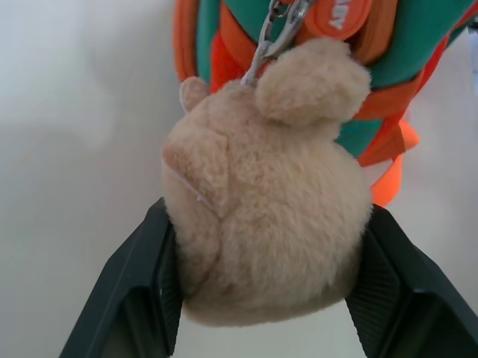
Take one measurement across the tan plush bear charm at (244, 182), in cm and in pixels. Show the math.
Actual size: about 5.0 cm
Endpoints: (165, 183), (365, 181)
Size in pixels = sqrt((365 - 165)^2 + (183 - 181)^2) = 200 px
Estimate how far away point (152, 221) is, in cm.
7.3
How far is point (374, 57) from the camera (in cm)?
7.5
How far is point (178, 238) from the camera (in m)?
0.070
